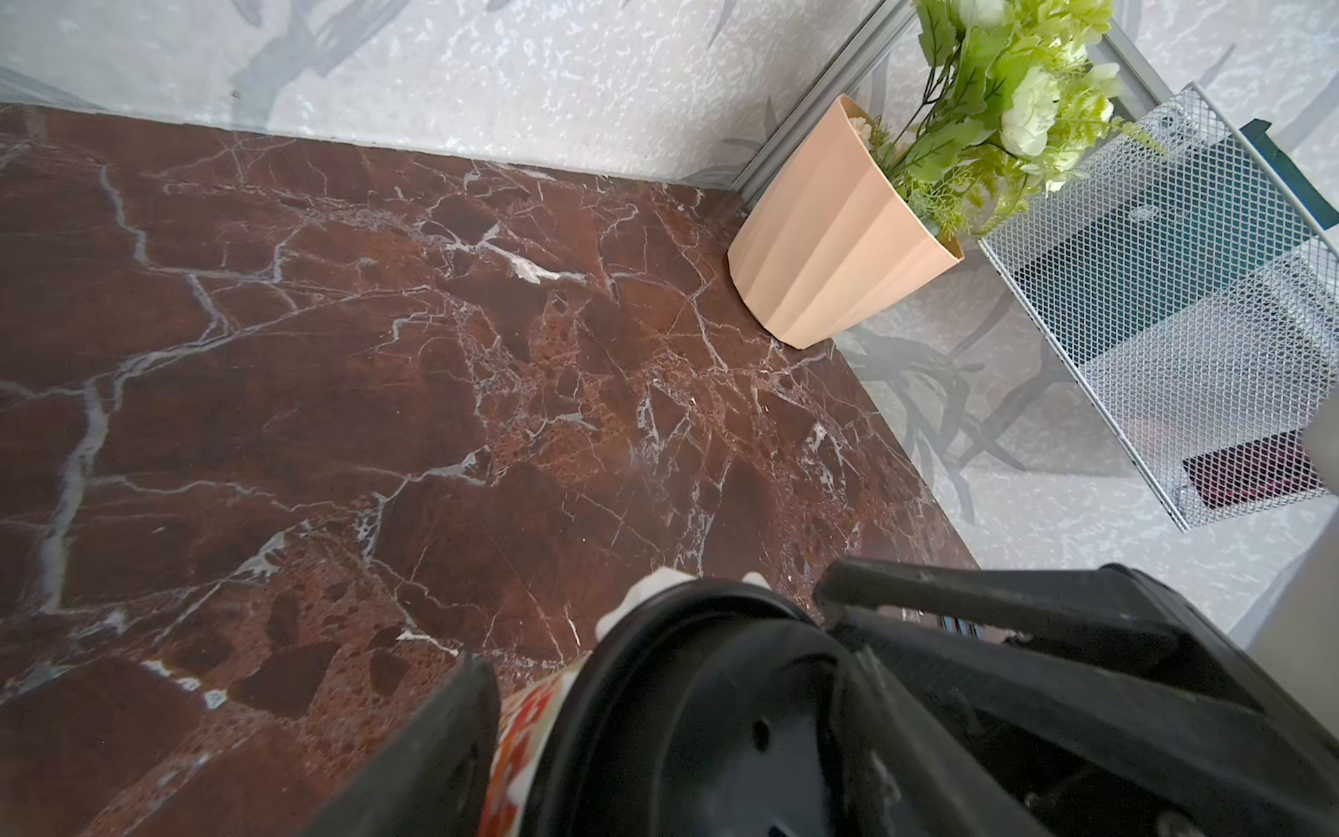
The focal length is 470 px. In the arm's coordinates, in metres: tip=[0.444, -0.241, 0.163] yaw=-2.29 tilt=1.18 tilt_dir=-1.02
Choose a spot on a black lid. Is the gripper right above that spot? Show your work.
Black lid: at (723, 697)
Spot straight below the gripper: (666, 682)
Error right in the picture ≈ -0.002 m
Error up in the picture ≈ -0.005 m
Picture right, in the arm's axes = (cos(yaw), sin(yaw)) = (cos(-2.29), sin(-2.29)) = (-0.659, -0.752)
Picture up, in the arm's axes = (-sin(yaw), cos(yaw)) = (0.752, -0.659)
Move = error right × picture right + error up × picture up = -0.002 × (-0.659, -0.752) + (-0.005) × (0.752, -0.659) = (-0.002, 0.005) m
Goal = tip + move = (0.444, -0.241) + (-0.002, 0.005) = (0.442, -0.236) m
Length of the move = √((-0.002)² + 0.005²) = 0.005 m
Lined up (within 0.02 m)? 0.005 < 0.02, so yes
